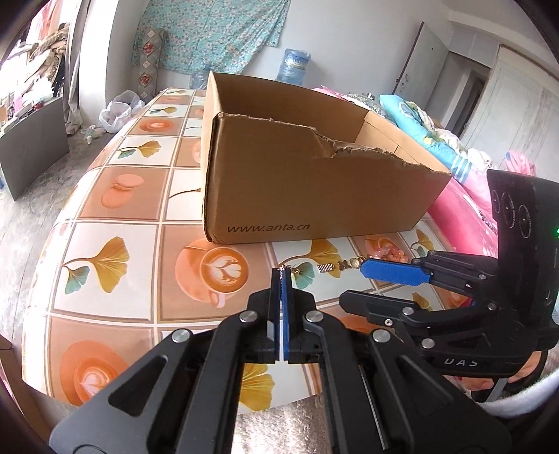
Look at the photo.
table (x, y): <115, 251>
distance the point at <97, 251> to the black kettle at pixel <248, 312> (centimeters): No black kettle in view
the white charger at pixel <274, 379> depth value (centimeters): Not in the image
